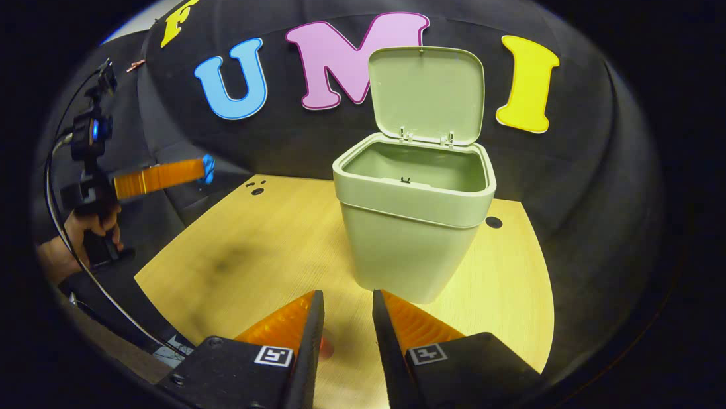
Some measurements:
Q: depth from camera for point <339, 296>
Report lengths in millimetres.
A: I'd say 375 millimetres.
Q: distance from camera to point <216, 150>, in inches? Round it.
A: Close to 29 inches.
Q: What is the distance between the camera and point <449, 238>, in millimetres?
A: Close to 225 millimetres.
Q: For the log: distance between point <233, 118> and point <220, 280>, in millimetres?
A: Straight line: 584 millimetres.
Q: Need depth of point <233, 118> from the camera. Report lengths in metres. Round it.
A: That's 0.57 metres.
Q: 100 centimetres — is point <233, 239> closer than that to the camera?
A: yep
